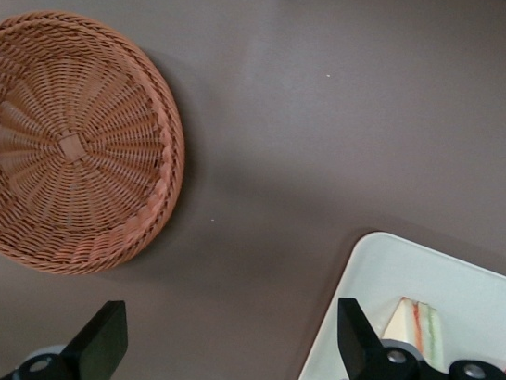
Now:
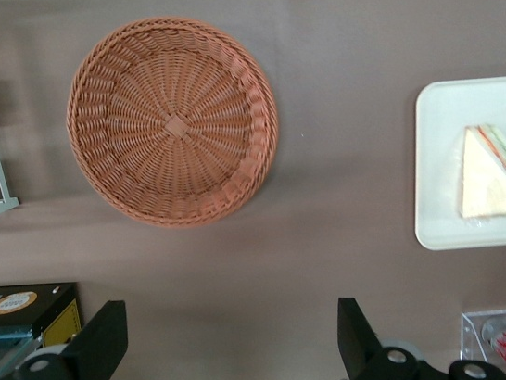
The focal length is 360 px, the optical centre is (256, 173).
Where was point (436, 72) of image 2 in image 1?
[393, 222]
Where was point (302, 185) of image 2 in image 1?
[190, 275]
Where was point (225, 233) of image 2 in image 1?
[84, 286]
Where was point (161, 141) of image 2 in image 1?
[49, 156]
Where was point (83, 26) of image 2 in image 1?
out of view
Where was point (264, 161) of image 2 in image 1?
[145, 233]
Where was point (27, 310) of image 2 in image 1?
out of view
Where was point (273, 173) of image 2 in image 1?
[163, 247]
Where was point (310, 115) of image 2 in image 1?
[231, 202]
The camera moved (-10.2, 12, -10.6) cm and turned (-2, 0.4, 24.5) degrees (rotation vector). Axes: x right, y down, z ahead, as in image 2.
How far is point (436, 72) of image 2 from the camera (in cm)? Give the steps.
Match in image 1: (393, 222)
Lens distortion: small
With the camera's turn undone = (393, 222) rotated by (2, -0.4, -24.5) degrees = (395, 149)
Disparity in y = 149 - 72 = 77 px
Pixels from centre = 149 - 173 = -24 px
Depth = (focal length * move down - pixels from centre * move ahead) / disparity = (360 * 12 - (-24) * (-10.6)) / 77 = (4320 - 254.4) / 77 = 4065.6 / 77 = 52.8 cm
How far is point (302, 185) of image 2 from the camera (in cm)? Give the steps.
Match in image 1: (190, 275)
Lens distortion: small
With the camera's turn undone = (190, 275) rotated by (2, -0.4, -24.5) degrees = (233, 280)
Disparity in y = 280 - 185 = 95 px
Pixels from centre = 280 - 173 = 107 px
Depth = (focal length * move down - pixels from centre * move ahead) / disparity = (360 * 12 - 107 * (-10.6)) / 95 = (4320 - (-1134.2)) / 95 = 5454.2 / 95 = 57.4 cm
